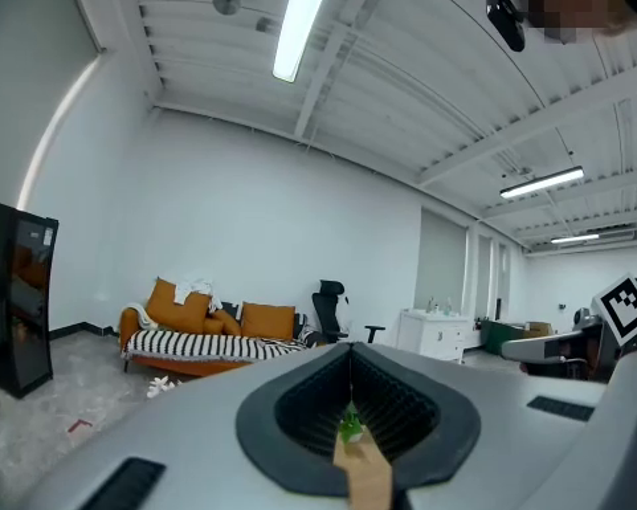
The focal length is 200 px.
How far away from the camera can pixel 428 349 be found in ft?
7.260

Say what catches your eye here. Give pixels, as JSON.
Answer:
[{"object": "table", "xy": [363, 478]}]

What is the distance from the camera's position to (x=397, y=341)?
256.9 centimetres

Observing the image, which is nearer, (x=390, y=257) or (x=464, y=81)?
(x=464, y=81)

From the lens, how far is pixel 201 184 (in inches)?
80.69

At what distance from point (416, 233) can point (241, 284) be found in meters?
2.503

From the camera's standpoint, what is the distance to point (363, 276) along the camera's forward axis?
2.494 metres

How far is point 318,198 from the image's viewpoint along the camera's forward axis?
2425 mm

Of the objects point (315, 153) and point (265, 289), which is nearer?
point (265, 289)

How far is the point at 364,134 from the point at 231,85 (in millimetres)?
1675

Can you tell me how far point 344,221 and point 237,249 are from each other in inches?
51.46

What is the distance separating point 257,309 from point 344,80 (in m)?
2.408

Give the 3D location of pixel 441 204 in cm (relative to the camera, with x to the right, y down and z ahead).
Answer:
(216.6, -89.3, 307.2)

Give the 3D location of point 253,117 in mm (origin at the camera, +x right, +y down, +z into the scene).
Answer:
(-823, -1637, 2097)

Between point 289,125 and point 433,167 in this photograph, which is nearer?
point 289,125

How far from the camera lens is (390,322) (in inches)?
100.49

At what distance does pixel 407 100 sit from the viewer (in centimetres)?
154.1

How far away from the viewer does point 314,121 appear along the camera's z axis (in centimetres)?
215.6
